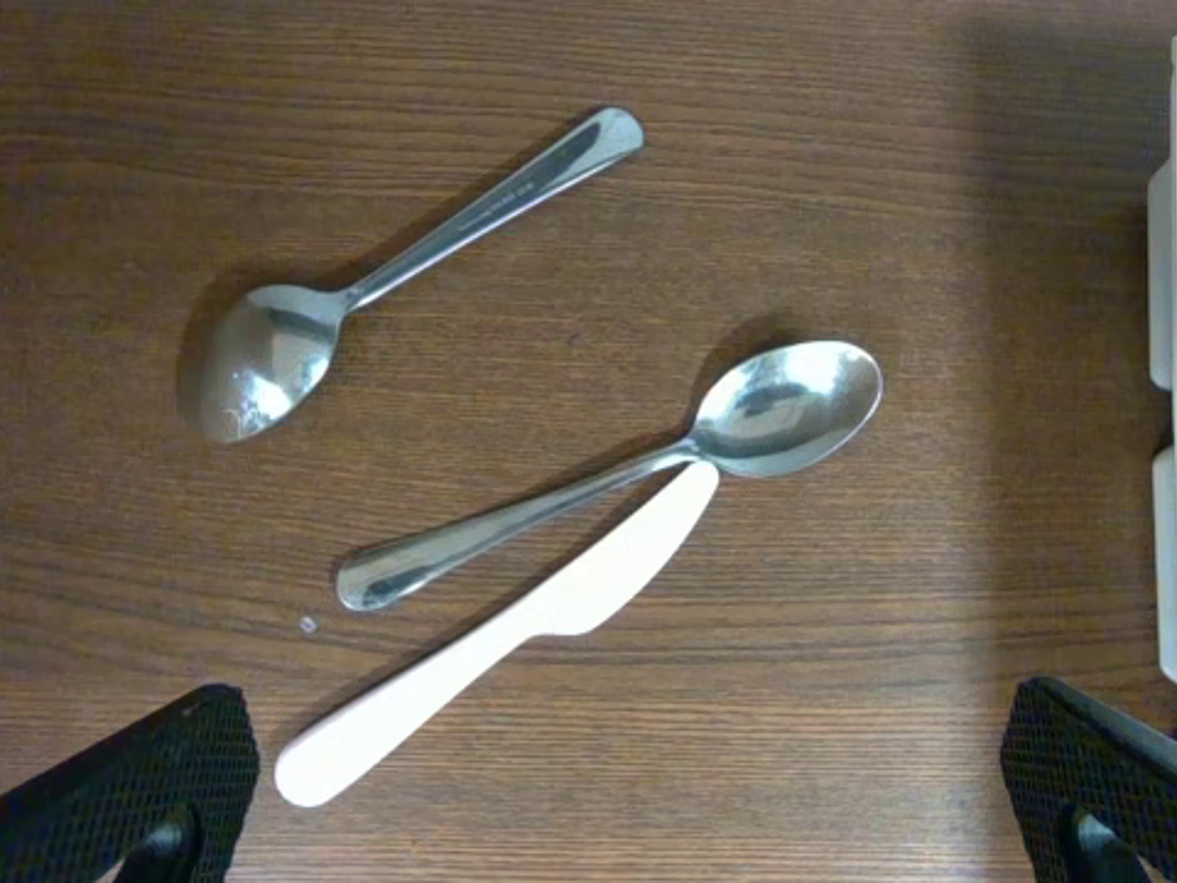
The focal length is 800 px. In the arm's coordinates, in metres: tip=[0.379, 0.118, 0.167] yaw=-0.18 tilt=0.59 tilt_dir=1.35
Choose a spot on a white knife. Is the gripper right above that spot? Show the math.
White knife: at (346, 744)
Going straight down, the gripper lands at: (613, 615)
Gap right in the image ≈ -0.087 m
Gap up in the image ≈ -0.042 m
Image right, in the arm's axes = (cos(yaw), sin(yaw)) = (cos(-0.18), sin(-0.18)) = (0.984, -0.179)
Image up, in the arm's axes = (-sin(yaw), cos(yaw)) = (0.179, 0.984)
Move = gap right · image right + gap up · image up = -0.087 · (0.984, -0.179) + (-0.042) · (0.179, 0.984) = (-0.093, -0.026) m
Target = tip + move = (0.379, 0.118) + (-0.093, -0.026) = (0.286, 0.092) m
Distance to move = √((-0.093)² + (-0.026)²) = 0.097 m
Lined up (within 0.02 m)? 0.097 ≥ 0.02, so no
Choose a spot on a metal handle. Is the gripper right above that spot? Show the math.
Metal handle: at (601, 143)
Going straight down, the gripper lands at: (613, 615)
Gap right in the image ≈ -0.007 m
Gap up in the image ≈ 0.166 m
Image right, in the arm's axes = (cos(yaw), sin(yaw)) = (cos(-0.18), sin(-0.18)) = (0.984, -0.179)
Image up, in the arm's axes = (-sin(yaw), cos(yaw)) = (0.179, 0.984)
Move = gap right · image right + gap up · image up = -0.007 · (0.984, -0.179) + 0.166 · (0.179, 0.984) = (0.023, 0.165) m
Target = tip + move = (0.379, 0.118) + (0.023, 0.165) = (0.402, 0.283) m
Distance to move = √(0.023² + 0.165²) = 0.167 m
Lined up (within 0.02 m)? 0.167 ≥ 0.02, so no
